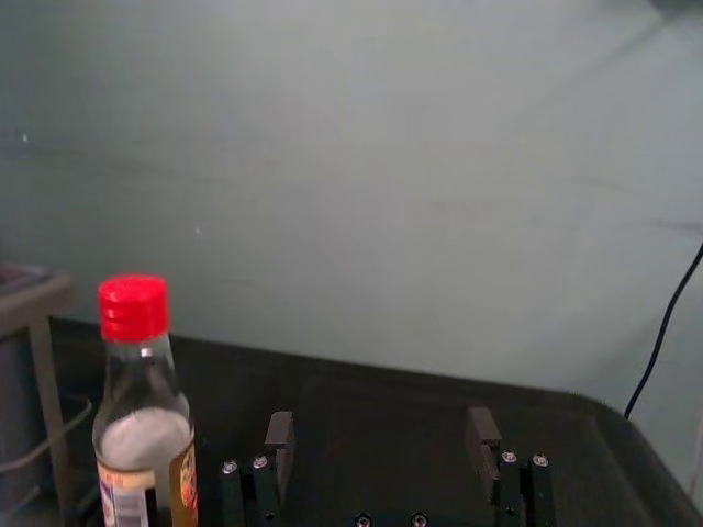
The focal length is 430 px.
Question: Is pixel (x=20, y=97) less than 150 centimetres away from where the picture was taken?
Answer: yes

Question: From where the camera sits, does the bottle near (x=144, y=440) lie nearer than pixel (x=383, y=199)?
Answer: yes

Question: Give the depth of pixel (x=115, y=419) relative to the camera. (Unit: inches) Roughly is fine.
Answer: 8 inches

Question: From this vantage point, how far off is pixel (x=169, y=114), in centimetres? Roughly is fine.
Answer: 75 centimetres

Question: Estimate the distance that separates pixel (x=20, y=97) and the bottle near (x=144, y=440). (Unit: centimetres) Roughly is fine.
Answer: 85 centimetres

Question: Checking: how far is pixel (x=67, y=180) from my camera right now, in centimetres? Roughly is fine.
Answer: 81 centimetres

